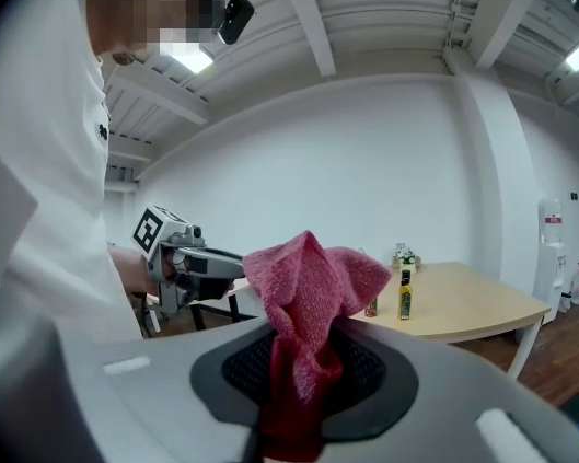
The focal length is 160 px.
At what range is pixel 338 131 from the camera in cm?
140.0

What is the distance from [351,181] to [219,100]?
210.9cm

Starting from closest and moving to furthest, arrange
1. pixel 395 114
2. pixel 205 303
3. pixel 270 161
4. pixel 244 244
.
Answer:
1. pixel 395 114
2. pixel 270 161
3. pixel 244 244
4. pixel 205 303

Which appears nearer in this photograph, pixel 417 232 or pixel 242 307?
pixel 417 232

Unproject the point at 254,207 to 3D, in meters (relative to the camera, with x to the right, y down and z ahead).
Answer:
(-0.390, -0.266, 1.818)

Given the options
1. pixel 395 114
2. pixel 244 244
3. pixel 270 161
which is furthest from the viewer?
pixel 244 244

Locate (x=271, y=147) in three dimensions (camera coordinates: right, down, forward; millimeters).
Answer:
(-202, -916, 1696)

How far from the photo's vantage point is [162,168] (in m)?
2.66

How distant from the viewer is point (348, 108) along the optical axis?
134.2 cm

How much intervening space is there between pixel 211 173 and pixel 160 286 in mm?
2216

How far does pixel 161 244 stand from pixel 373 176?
1.52 m

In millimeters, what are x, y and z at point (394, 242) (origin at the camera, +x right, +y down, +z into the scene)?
(908, 94, 1263)

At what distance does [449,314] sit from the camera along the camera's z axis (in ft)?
1.44

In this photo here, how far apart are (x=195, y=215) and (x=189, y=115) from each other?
1346 millimetres

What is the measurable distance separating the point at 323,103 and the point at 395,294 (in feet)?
5.98

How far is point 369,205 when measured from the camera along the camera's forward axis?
133.8 centimetres

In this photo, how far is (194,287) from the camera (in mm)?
237

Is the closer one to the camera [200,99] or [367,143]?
[367,143]

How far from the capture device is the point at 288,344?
7.5 centimetres

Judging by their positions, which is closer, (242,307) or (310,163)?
(310,163)

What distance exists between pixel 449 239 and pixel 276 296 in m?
1.69

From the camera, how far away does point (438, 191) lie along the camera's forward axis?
1.08 meters

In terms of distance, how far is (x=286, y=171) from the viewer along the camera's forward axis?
1641 millimetres
